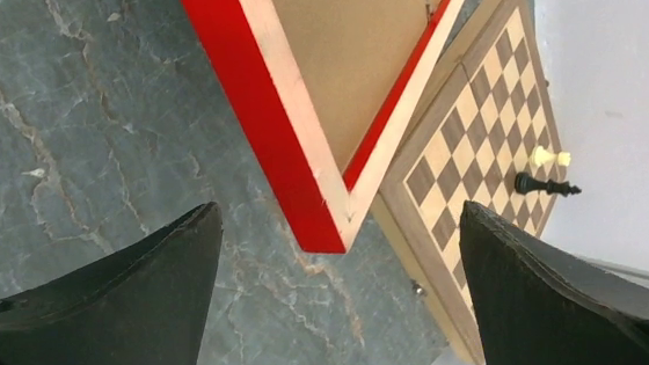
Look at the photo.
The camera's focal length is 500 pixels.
<question>In a straight line, how far is the board located at (476, 132) from the fingertips? Roughly is fine.</question>
<answer>13in</answer>
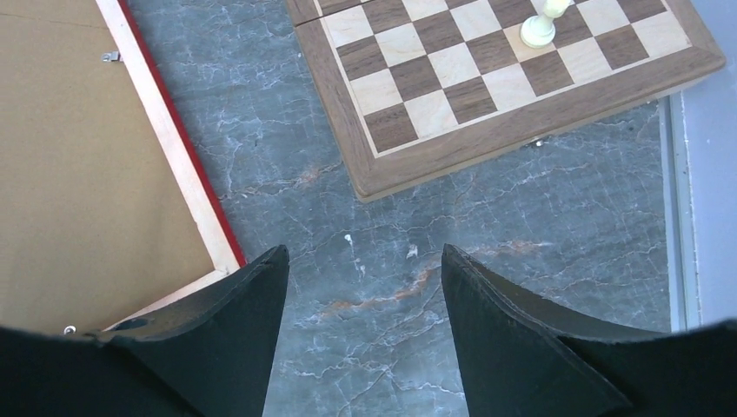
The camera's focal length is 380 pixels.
<question>In a straight line, how far is the board located at (441, 93) from the fingertips? Roughly is fine.</question>
<answer>7in</answer>
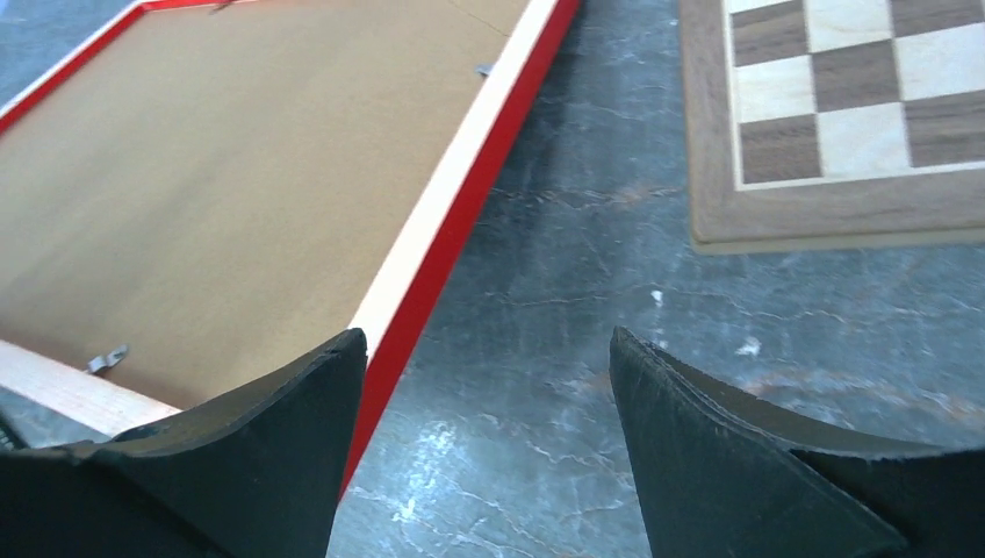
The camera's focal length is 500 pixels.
<question>In a straight line, how far is the board located at (846, 107) from the fingertips? Roughly is fine.</question>
<answer>8in</answer>
